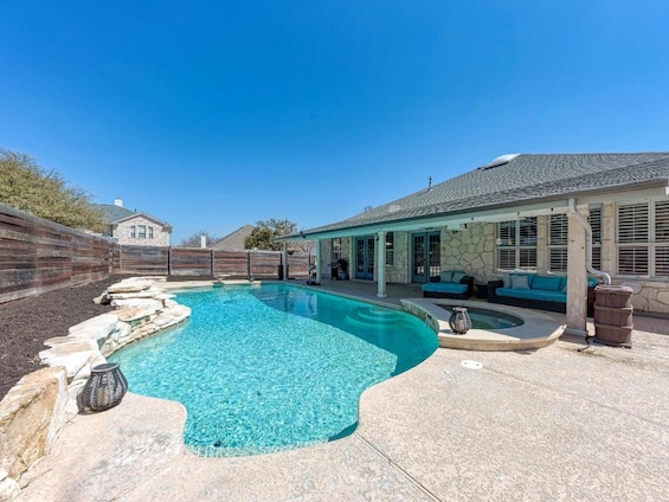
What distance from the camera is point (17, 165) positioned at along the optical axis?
54.1 ft

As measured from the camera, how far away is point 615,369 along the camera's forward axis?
3.66 metres

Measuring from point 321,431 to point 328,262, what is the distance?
16.4 meters

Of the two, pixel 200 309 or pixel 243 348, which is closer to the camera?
pixel 243 348

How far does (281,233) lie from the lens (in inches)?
1255

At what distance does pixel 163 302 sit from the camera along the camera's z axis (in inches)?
360

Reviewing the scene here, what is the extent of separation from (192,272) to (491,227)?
671 inches

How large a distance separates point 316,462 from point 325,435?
1327 millimetres

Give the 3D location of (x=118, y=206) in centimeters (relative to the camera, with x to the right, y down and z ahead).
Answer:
(-2544, -527, 3597)

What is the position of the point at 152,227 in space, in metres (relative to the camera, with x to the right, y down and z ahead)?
(-20.20, -2.57, 33.59)

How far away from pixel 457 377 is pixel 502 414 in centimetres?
89

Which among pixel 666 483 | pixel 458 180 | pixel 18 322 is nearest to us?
pixel 666 483

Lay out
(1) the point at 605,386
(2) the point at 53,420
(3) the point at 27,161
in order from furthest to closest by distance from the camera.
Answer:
(3) the point at 27,161, (1) the point at 605,386, (2) the point at 53,420

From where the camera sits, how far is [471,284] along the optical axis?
32.8 ft

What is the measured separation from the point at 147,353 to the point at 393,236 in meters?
11.1

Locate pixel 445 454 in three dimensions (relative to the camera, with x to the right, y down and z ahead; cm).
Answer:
(85, 153, 215)

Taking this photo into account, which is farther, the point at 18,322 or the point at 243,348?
the point at 243,348

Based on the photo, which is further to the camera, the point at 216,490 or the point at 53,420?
the point at 53,420

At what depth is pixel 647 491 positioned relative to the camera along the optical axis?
5.75ft

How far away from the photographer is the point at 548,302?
7107 mm

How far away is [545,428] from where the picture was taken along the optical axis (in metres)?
2.44

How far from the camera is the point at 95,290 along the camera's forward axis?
9.12 metres

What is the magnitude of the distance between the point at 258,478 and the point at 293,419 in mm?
1751
